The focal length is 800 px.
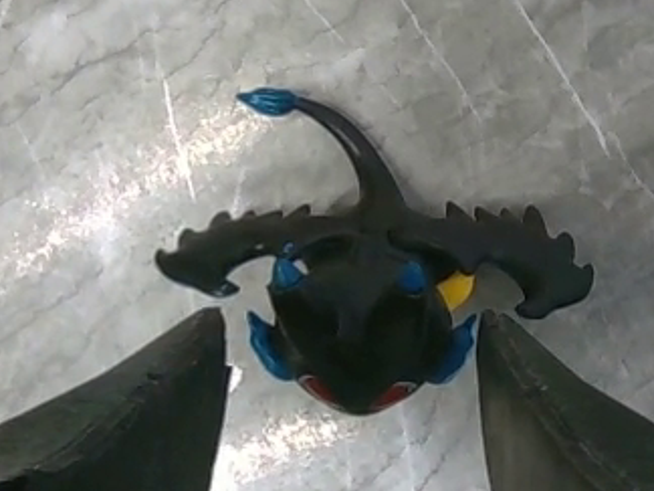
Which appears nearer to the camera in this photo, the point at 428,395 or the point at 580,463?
the point at 580,463

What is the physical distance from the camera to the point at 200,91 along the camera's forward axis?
208 millimetres

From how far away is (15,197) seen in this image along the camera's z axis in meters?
0.222

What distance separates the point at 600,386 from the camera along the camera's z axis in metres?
0.200

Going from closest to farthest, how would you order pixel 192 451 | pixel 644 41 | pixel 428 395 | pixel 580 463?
pixel 580 463 < pixel 192 451 < pixel 644 41 < pixel 428 395

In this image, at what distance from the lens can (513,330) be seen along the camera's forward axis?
129 mm

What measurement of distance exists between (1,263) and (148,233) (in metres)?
0.045

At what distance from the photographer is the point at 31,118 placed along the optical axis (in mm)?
218

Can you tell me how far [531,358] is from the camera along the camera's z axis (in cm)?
11.4

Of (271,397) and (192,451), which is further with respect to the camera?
(271,397)

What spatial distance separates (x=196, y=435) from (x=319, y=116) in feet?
0.327

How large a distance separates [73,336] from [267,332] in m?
0.084

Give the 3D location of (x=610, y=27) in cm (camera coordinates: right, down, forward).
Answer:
(6.8, -5.3, 18.6)

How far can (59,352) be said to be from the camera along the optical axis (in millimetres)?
227

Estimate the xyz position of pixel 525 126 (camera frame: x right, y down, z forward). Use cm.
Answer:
(4.9, -3.0, 19.4)

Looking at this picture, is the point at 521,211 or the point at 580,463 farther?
the point at 521,211

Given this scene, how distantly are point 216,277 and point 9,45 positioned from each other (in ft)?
0.281

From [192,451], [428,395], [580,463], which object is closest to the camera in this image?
[580,463]

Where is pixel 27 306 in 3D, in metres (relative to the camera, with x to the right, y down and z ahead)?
(-0.083, 0.017, 0.227)

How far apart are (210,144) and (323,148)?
0.030 m

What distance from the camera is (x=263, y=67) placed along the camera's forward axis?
0.204 metres

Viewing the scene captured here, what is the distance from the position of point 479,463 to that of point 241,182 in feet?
0.318

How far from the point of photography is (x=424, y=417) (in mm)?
210
